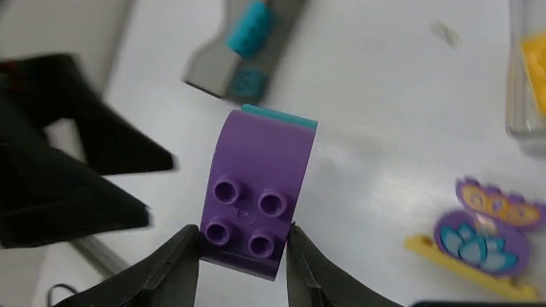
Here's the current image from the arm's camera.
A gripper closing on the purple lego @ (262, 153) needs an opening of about 30 millimeters.
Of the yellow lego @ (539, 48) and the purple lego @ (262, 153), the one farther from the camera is the yellow lego.
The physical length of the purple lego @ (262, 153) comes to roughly 55 millimeters.
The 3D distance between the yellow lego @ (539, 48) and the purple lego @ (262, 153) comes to 269 millimeters.
